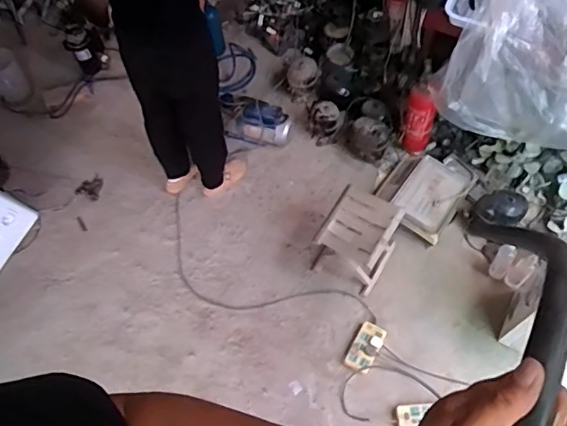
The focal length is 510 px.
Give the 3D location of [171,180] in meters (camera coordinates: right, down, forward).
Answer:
(-0.470, -0.137, 2.143)

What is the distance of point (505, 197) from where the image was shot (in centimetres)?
188.1

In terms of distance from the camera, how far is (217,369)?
1943 mm

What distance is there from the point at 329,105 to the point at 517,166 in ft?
2.644

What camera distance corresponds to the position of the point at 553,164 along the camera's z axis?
1.989 m

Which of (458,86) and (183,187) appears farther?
(183,187)

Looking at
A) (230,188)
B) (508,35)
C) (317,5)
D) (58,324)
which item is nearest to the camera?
(508,35)

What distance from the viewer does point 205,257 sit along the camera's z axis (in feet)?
6.788

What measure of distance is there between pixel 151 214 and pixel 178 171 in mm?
222

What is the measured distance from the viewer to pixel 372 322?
1862mm

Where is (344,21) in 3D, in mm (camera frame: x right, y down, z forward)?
(280, -880, 2357)

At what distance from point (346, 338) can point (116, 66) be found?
1.719m

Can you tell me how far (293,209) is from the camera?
6.948 feet

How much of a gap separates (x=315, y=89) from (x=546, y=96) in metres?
0.961

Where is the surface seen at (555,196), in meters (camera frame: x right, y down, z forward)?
(1.052, -0.064, 1.984)

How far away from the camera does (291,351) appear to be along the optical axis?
1.911 meters

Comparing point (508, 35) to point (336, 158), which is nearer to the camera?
point (508, 35)

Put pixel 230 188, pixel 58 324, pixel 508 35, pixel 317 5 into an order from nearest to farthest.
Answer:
pixel 508 35 < pixel 58 324 < pixel 230 188 < pixel 317 5

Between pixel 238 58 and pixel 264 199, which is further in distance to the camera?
pixel 238 58

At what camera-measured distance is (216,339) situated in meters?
1.947

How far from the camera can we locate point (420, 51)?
2297 mm

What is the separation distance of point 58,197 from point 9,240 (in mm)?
395

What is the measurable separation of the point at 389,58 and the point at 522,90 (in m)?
0.724
